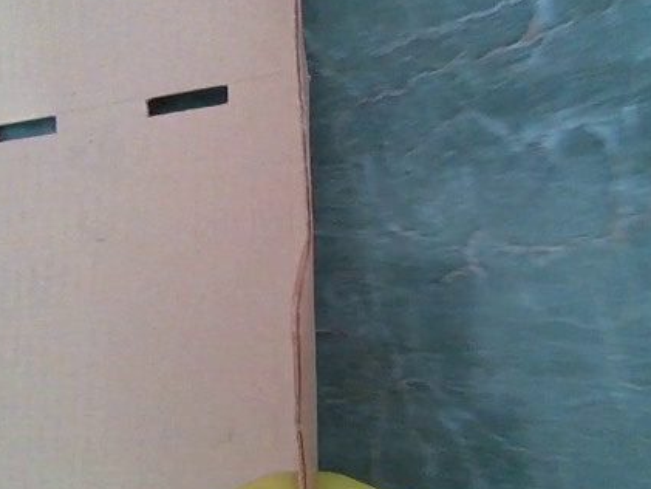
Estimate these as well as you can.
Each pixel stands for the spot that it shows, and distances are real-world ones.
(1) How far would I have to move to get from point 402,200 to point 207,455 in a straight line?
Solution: Measured in 3D, the distance from point 402,200 to point 207,455 is 7.2 centimetres.
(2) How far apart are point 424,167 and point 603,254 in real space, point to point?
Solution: distance from point 424,167 to point 603,254 is roughly 4.3 centimetres
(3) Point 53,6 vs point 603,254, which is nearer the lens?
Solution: Out of point 53,6 and point 603,254, closest to the camera is point 603,254.
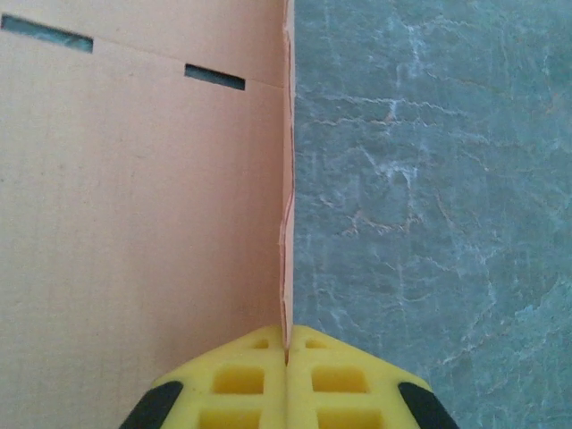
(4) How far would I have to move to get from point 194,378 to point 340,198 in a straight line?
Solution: Measured in 3D, the distance from point 194,378 to point 340,198 is 9.1 centimetres.
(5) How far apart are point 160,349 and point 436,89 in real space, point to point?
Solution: distance from point 160,349 to point 436,89 is roughly 17.1 centimetres
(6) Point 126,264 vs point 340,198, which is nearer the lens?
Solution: Out of point 126,264 and point 340,198, closest to the camera is point 126,264.
